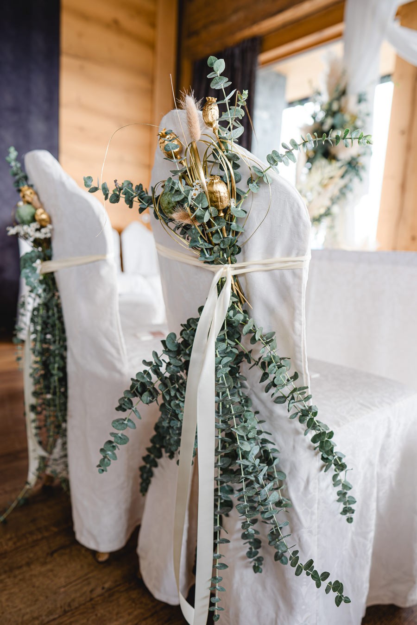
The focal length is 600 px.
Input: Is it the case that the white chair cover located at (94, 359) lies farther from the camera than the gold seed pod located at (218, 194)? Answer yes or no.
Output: yes
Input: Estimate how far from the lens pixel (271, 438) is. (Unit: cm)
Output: Roughly 107.8 centimetres.
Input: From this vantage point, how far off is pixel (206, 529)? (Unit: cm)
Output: Around 102.2 centimetres.
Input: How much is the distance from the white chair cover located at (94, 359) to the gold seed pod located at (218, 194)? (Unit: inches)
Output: Straight line: 26.3 inches.
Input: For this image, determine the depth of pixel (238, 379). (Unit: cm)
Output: Estimated at 105.6 centimetres.
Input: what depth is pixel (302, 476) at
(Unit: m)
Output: Its depth is about 1.066 metres.
